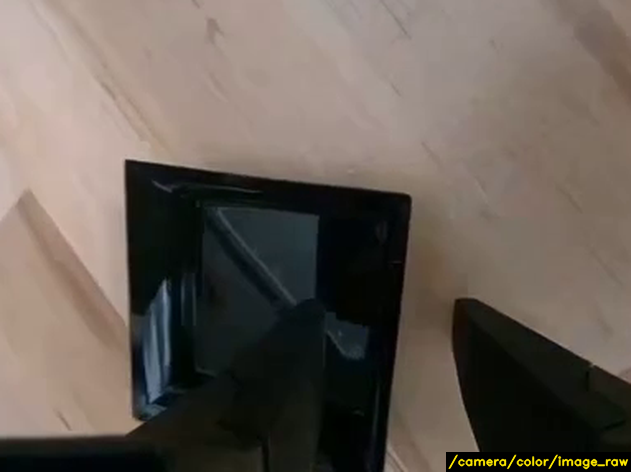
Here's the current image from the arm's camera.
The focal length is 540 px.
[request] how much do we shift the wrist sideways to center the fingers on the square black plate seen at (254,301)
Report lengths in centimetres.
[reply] 3.0 cm left
